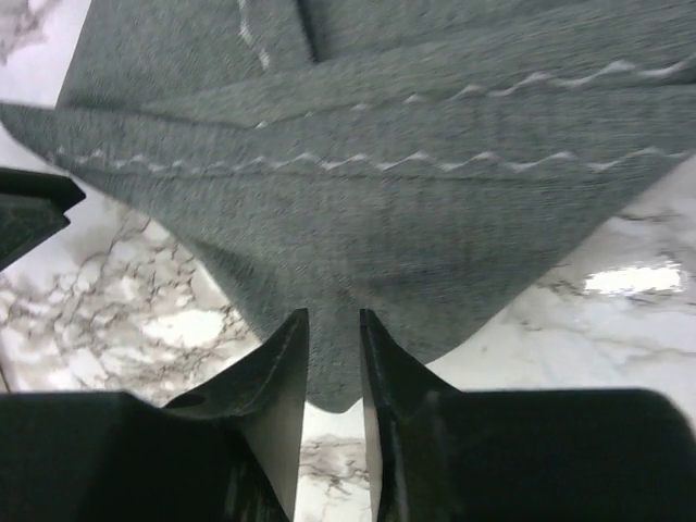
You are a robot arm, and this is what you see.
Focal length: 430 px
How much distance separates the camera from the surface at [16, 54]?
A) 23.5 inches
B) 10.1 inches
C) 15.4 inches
B

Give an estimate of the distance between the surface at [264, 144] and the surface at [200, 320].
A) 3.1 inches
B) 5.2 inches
B

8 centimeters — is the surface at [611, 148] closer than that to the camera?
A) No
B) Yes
A

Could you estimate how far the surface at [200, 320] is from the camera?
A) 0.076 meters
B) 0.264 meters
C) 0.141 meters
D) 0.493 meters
B

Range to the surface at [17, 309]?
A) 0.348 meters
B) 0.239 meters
A

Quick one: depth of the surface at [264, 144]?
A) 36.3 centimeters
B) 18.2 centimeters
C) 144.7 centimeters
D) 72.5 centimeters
B

